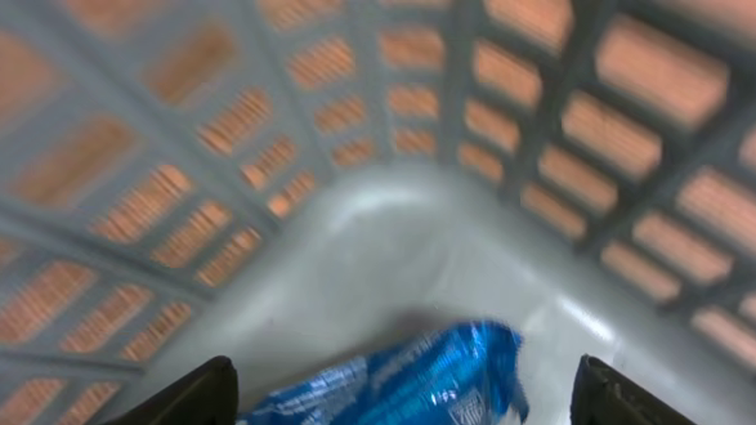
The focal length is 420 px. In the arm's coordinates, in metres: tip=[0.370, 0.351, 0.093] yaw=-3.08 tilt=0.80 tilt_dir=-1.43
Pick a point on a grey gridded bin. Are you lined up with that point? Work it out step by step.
Grey gridded bin: at (183, 113)
Spot straight below the gripper: (402, 380)
Error right in the picture ~ -0.056 m
Error up in the picture ~ 0.066 m
Picture right, in the arm's axes = (cos(yaw), sin(yaw)) = (cos(-3.08), sin(-3.08)) = (-0.998, -0.062)
Picture up, in the arm's axes = (-sin(yaw), cos(yaw)) = (0.062, -0.998)
Move = error right * picture right + error up * picture up = -0.056 * (-0.998, -0.062) + 0.066 * (0.062, -0.998) = (0.060, -0.062) m
Goal = tip + move = (0.370, 0.351) + (0.060, -0.062) = (0.430, 0.289) m
Length of the move = sqrt(0.060**2 + (-0.062)**2) = 0.086 m
Lined up (within 0.02 m)? 0.086 >= 0.02, so no
